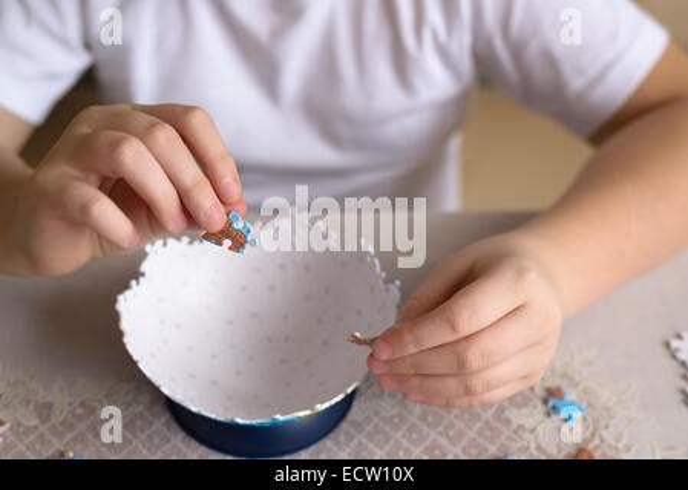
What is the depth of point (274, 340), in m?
0.436
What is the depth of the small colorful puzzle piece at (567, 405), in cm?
41.3
